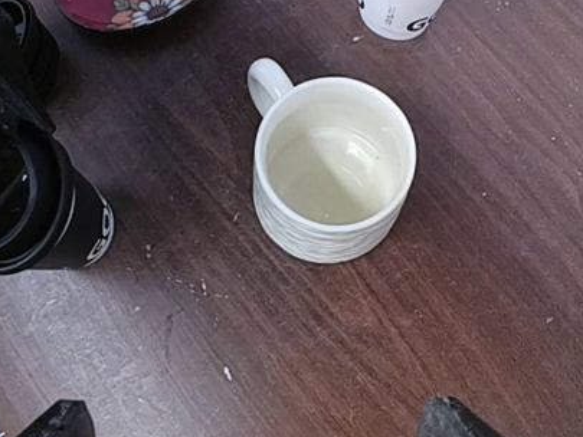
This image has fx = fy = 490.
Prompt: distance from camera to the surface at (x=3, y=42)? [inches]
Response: Approximately 7 in.

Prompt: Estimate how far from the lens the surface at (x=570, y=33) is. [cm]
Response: Somewhere near 38 cm.

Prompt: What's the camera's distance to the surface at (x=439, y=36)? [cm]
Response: Its depth is about 38 cm.

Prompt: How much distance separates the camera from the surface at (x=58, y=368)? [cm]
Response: The depth is 31 cm.

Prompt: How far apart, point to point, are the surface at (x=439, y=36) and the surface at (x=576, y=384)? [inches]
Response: Roughly 12 in in a straight line.

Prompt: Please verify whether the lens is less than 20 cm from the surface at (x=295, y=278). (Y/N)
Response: N

